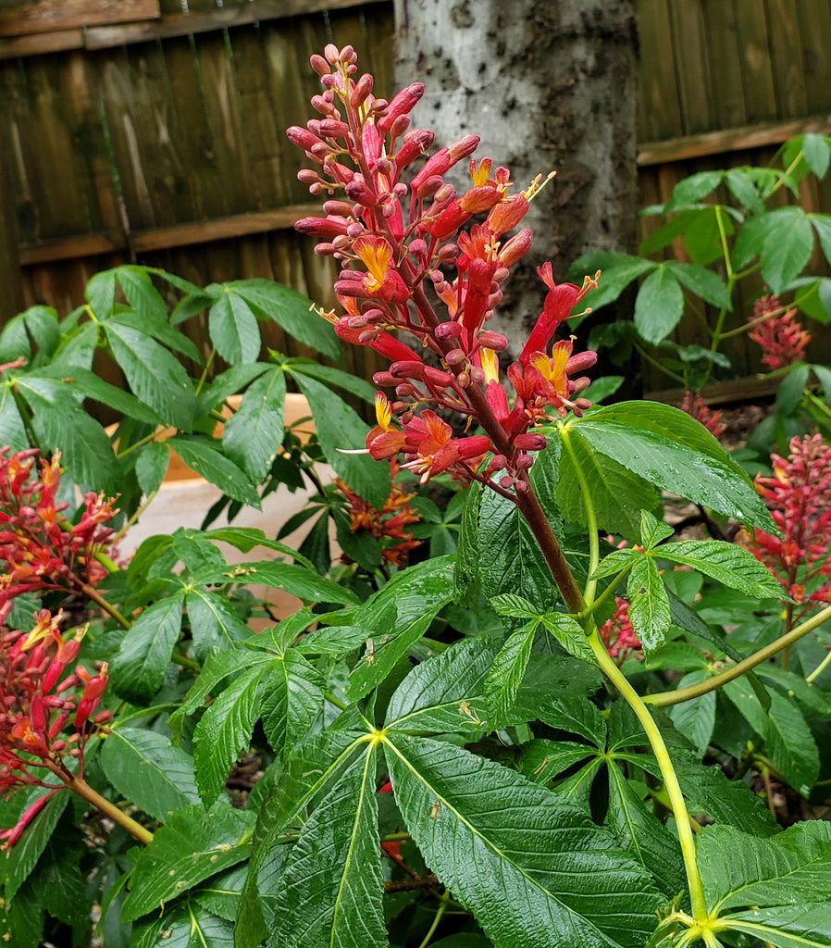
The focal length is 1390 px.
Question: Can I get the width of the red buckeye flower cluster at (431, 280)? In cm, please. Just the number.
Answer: 7

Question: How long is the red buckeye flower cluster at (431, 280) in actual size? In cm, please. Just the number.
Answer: 16

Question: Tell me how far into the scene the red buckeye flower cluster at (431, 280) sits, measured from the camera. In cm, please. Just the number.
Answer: 47

